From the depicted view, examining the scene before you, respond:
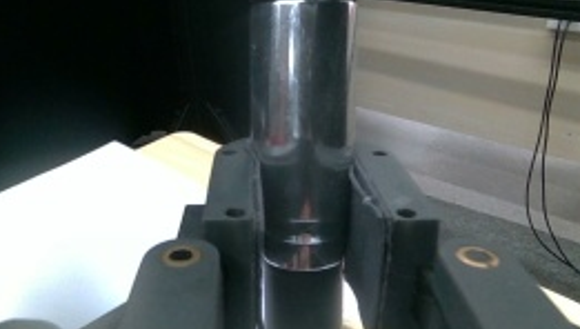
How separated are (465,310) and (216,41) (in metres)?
1.287

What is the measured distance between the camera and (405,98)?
1523 mm

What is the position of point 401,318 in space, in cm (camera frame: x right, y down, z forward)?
(1.8, 2.5, 8.0)

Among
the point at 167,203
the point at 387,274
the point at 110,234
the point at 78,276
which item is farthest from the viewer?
the point at 167,203

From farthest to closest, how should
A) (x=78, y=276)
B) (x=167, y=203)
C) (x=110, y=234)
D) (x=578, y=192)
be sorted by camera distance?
1. (x=578, y=192)
2. (x=167, y=203)
3. (x=110, y=234)
4. (x=78, y=276)

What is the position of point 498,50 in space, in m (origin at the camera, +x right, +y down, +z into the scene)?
(0.543, -0.300, 1.289)

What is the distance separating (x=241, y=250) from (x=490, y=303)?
0.114ft

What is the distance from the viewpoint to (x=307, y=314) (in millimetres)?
90

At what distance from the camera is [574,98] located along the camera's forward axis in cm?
124.0

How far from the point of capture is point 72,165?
53.9cm

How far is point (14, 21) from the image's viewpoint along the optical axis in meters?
0.910

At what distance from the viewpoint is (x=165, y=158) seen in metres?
0.585

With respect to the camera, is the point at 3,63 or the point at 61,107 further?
the point at 61,107

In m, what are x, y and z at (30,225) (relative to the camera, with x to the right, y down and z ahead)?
(-0.249, 0.059, 0.445)

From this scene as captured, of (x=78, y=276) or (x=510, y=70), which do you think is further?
(x=510, y=70)

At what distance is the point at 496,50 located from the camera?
1.292m

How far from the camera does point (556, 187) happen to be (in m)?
1.391

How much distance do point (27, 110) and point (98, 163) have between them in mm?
548

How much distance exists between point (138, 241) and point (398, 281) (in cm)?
37.7

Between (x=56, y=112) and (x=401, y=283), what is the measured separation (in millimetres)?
1098

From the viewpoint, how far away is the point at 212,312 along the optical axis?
0.059 meters

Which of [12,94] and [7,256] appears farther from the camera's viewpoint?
[12,94]

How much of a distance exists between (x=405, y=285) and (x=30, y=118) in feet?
3.508
